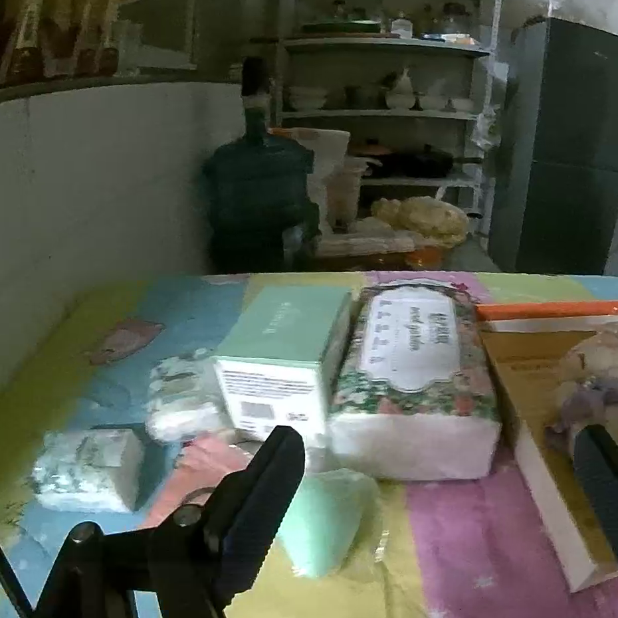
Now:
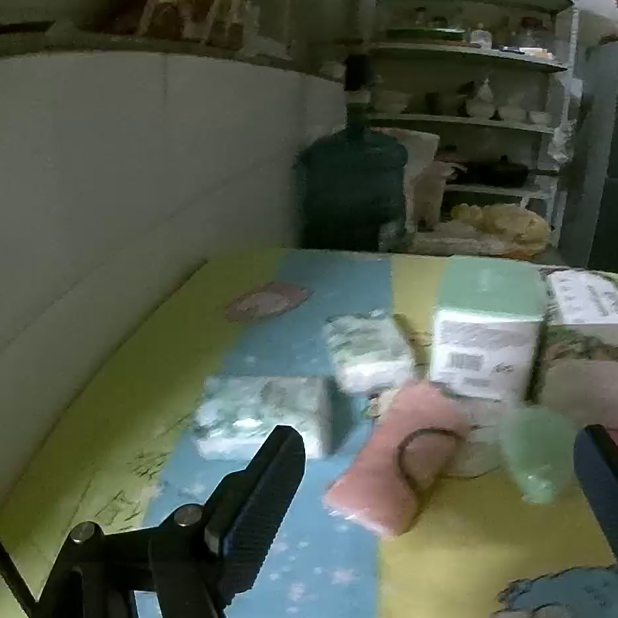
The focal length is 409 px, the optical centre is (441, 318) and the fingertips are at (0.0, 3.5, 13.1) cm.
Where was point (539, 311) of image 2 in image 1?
[319, 355]
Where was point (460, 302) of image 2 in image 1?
[241, 348]
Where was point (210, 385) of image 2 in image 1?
[46, 440]
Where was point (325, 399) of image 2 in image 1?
[134, 453]
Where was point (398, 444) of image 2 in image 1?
[177, 505]
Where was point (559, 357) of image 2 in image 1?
[339, 410]
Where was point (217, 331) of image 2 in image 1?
[72, 378]
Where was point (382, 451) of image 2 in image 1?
[164, 511]
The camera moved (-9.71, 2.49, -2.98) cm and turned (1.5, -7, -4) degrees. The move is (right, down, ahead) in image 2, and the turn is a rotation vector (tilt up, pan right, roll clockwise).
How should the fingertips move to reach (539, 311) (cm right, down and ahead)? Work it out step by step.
Same point in image 1: (319, 355)
Lens distortion: small
Without the rotation = (319, 355) rotated by (-1.5, 7, 4) degrees = (369, 358)
Shift in x = 369 - 539 = -170 px
Pixels from centre = 369 - 441 = -72 px
Depth = (focal length × move right - pixels from centre × move ahead) / shift = (409 × (-9.71) - (-72) × (-2.98)) / (-170) = (-3971.39 - 214.56) / (-170) = -4185.95 / (-170) = 24.6 cm
Right of the camera = (x - centre x) × depth / focal length = (539 - 441) × 24.6 / 409 = 5.9 cm
Down from the camera = (y - centre y) × depth / focal length = (311 - 318) × 24.6 / 409 = -0.4 cm
Offset = (right, down, depth) - fingertips = (5.9, -0.4, 24.6) - (0.0, 3.5, 13.1) = (5.9, -3.9, 11.5) cm
If I closed now, would that point be between the fingertips? no
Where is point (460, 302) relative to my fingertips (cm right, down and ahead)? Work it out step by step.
Same point in image 1: (241, 348)
Lens distortion: too large to triangulate
Estimated depth ≈ 24.7 cm
Right of the camera = (x - centre x) × depth / focal length = (460 - 441) × 24.7 / 409 = 1.1 cm
Down from the camera = (y - centre y) × depth / focal length = (302 - 318) × 24.7 / 409 = -1.0 cm
Offset = (right, down, depth) - fingertips = (1.1, -1.0, 24.7) - (0.0, 3.5, 13.1) = (1.1, -4.5, 11.6) cm
If I closed now, would that point be between the fingertips? no
